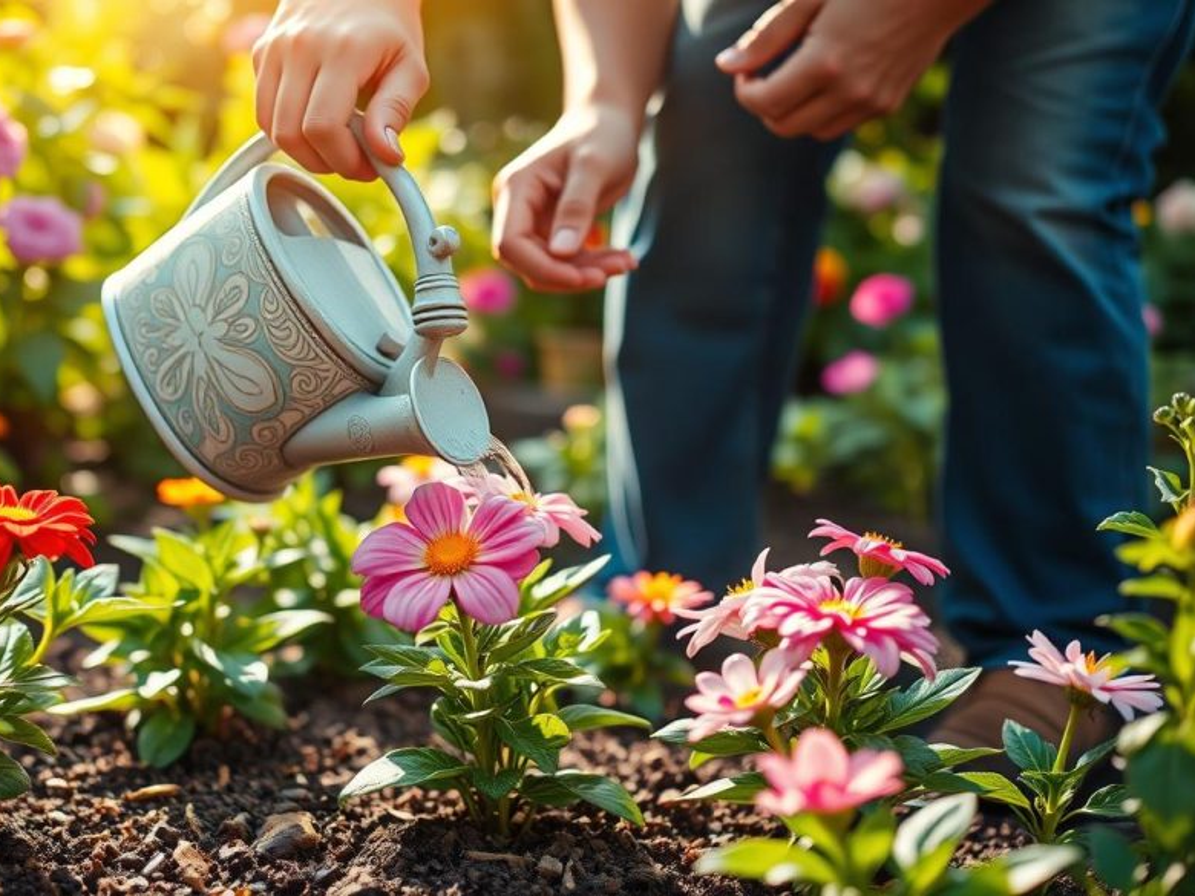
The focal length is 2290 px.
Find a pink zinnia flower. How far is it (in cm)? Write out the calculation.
Pixel: (448, 559)
Opposite edges: (354, 572), (540, 538)
Size in pixels = √((540 − 354)² + (572 − 538)²) = 189 px
Actual size ≈ 9.8 cm
Depth = focal length × actual size ÷ size in pixels = 2290 × 9.8 ÷ 189 = 118.7 cm
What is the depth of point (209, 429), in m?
1.31
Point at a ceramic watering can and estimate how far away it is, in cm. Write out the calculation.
Pixel: (293, 333)
Opposite edges: (111, 276), (481, 395)
Size in pixels = √((481 − 111)² + (395 − 276)²) = 389 px
Actual size ≈ 22.0 cm
Depth = focal length × actual size ÷ size in pixels = 2290 × 22.0 ÷ 389 = 129.5 cm
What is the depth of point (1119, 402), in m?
1.55
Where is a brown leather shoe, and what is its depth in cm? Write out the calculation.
Pixel: (1022, 708)
Opposite edges: (946, 711), (1119, 720)
Size in pixels = √((1119 − 946)² + (720 − 711)²) = 173 px
Actual size ≈ 11.3 cm
Depth = focal length × actual size ÷ size in pixels = 2290 × 11.3 ÷ 173 = 149.6 cm
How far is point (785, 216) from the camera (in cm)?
171.5
